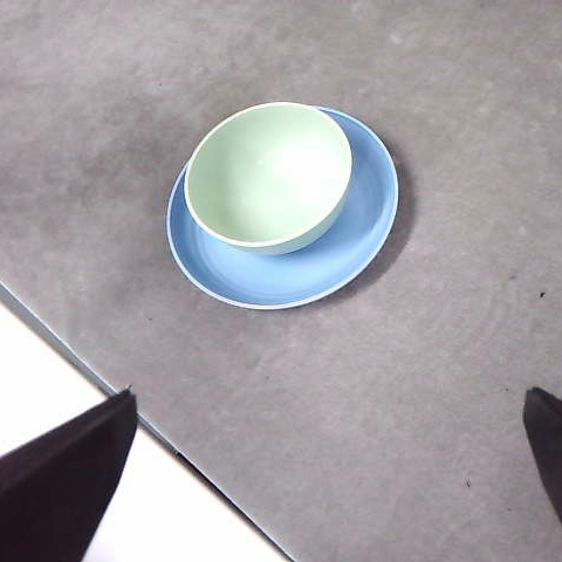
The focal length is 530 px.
Estimate how much forward motion is left before the fingertips draw level with the green bowl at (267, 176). Reply in plain English. Approx. 36.7 cm.
Which way should the end effector shift to line up with the green bowl, left or right? Reply in plain English. That's left.
Lateral offset, tool tip to the blue plate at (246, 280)? Reply in plain English. Just about 7.0 cm left.
From the tips of the fingers, how far forward along the approach axis is the blue plate? Reply in plain English. I'd say 30.6 cm.
